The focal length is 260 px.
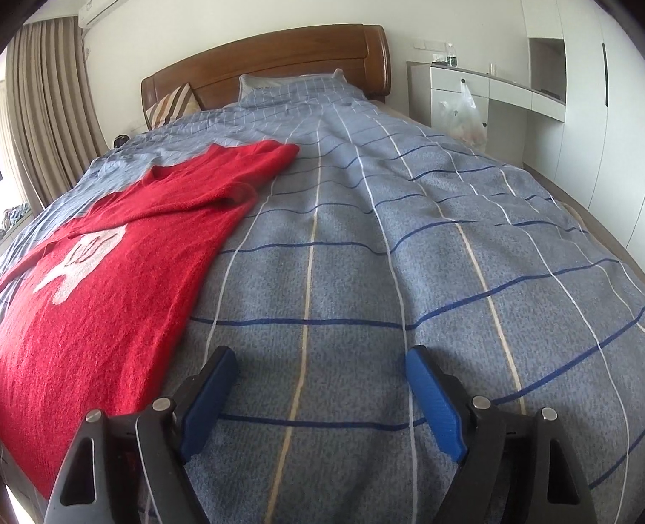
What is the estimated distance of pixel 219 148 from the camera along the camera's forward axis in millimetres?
358

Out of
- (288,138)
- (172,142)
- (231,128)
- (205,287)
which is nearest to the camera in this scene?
(205,287)

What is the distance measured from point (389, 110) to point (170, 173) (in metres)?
1.102

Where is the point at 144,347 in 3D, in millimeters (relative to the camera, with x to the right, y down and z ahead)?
(-84, 39, 98)

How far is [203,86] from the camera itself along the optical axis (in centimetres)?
137.3

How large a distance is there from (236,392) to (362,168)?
22.1 centimetres

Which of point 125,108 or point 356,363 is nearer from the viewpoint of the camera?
point 356,363

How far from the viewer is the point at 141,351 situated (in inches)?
3.79

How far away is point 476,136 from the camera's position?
1.229 m

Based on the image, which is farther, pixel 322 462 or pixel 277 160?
pixel 277 160

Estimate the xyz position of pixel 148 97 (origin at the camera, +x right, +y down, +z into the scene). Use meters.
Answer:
(-1.303, -1.283, 1.363)

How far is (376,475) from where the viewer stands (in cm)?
6.1

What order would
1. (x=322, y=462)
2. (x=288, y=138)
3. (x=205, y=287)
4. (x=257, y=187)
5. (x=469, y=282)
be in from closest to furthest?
(x=322, y=462), (x=469, y=282), (x=205, y=287), (x=257, y=187), (x=288, y=138)

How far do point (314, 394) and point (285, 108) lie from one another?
1.095 metres

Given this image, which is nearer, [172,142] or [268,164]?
[268,164]

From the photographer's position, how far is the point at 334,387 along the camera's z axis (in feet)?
0.285

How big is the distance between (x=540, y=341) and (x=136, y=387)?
0.169 meters

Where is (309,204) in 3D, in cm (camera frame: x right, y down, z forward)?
(-1.0, -4.5, 19.9)

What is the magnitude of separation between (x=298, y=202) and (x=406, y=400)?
6.49 inches

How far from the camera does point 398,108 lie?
1608 millimetres

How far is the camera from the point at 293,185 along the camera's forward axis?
243 mm

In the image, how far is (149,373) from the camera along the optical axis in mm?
87

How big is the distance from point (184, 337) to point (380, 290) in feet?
0.317
